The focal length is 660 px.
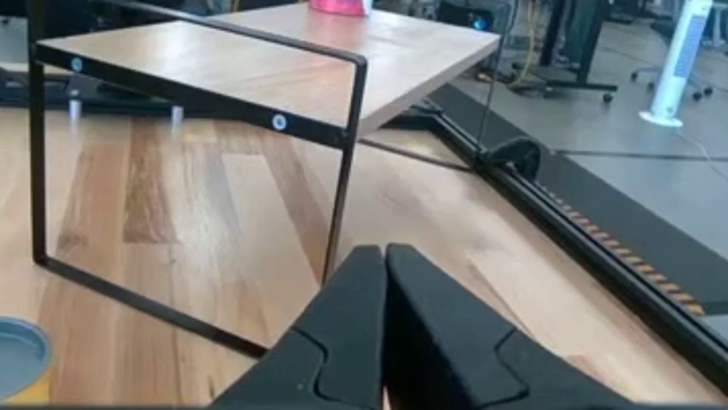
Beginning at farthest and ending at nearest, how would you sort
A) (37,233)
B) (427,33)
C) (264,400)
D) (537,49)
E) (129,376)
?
(537,49) → (427,33) → (37,233) → (129,376) → (264,400)

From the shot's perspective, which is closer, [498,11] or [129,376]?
[129,376]

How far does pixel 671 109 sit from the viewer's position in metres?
4.186

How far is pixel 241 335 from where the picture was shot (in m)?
0.391

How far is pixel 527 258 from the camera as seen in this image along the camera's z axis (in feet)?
1.792

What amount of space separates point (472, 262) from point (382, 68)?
0.576 feet

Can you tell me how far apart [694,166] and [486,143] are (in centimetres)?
331.7

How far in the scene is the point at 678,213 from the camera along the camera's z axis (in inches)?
117.18

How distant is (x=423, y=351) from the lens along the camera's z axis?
8.0 centimetres

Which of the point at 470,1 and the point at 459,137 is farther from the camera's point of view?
the point at 470,1

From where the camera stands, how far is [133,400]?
0.328 m

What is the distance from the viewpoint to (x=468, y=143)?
0.735m

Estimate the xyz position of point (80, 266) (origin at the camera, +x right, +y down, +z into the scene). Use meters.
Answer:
(-0.188, 0.040, 0.427)

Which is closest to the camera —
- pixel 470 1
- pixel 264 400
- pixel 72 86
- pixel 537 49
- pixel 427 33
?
pixel 264 400

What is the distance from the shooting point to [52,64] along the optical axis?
35.8 centimetres

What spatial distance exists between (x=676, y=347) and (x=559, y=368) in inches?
17.43

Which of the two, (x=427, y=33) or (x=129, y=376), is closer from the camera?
(x=129, y=376)

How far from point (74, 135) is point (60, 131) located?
1.8 cm

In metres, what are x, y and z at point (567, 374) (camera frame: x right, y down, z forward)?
(0.020, 0.016, 0.067)

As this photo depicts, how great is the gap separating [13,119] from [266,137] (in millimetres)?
256

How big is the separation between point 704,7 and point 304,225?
13.286 ft

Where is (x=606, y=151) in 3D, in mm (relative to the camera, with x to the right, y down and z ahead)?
(1277, -287, 3596)

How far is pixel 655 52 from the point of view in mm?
4493
